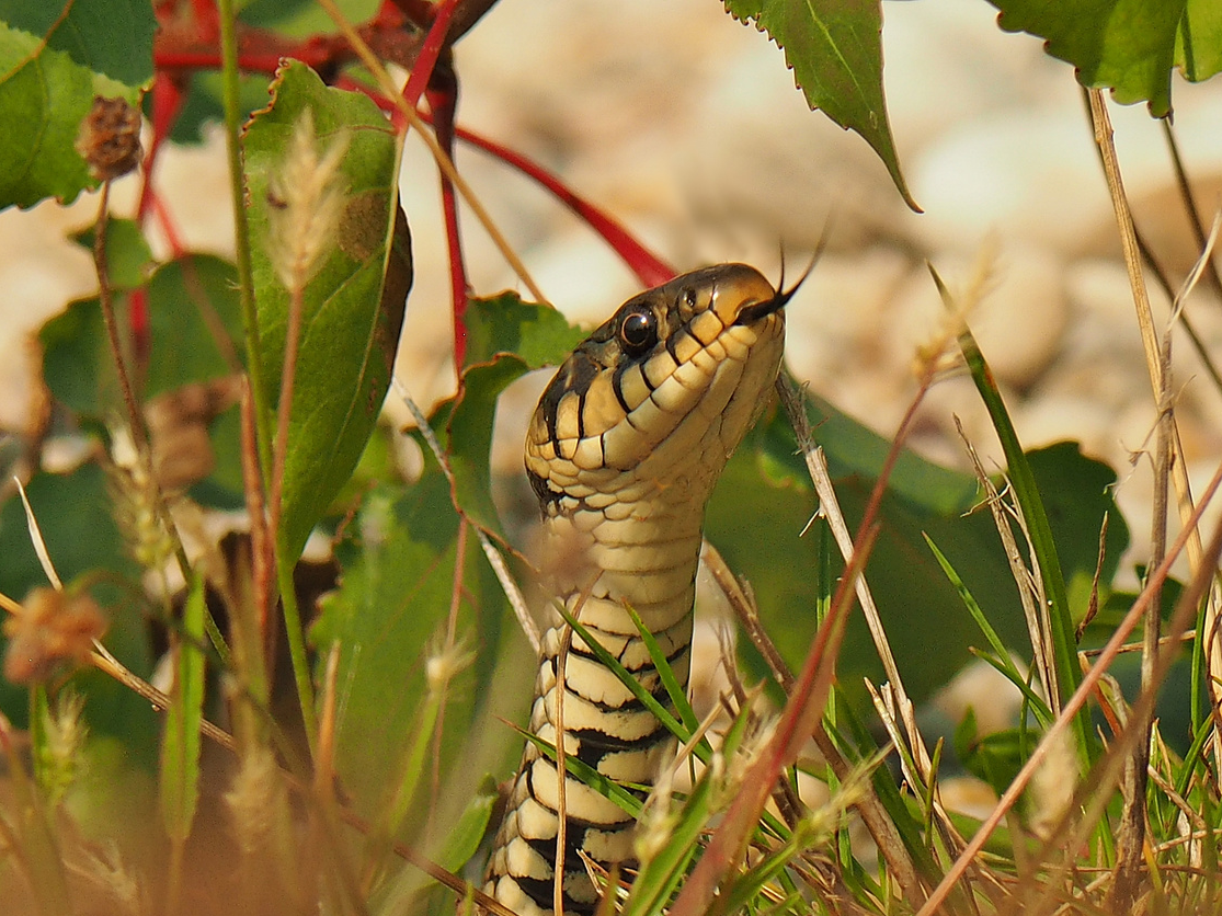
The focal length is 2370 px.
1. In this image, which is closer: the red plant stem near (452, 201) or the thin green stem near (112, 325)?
the thin green stem
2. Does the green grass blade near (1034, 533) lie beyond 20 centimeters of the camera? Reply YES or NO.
YES
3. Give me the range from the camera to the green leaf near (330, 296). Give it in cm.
25.8 centimeters
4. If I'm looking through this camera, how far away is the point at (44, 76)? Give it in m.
0.273 meters
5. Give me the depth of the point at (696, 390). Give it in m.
0.286 meters
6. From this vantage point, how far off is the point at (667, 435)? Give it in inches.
11.3 inches
